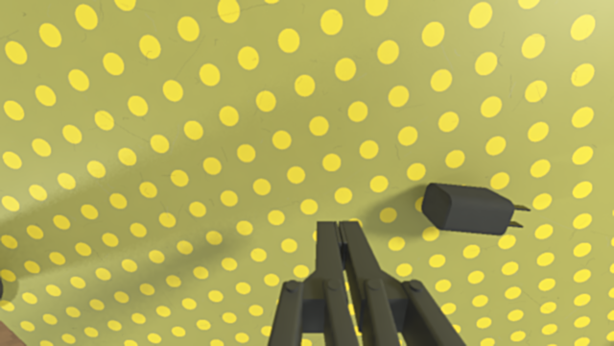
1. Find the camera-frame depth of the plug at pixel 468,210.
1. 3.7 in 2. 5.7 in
2
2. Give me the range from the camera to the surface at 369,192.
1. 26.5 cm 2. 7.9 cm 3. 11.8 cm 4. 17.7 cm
4
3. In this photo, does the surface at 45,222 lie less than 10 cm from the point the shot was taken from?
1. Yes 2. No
2
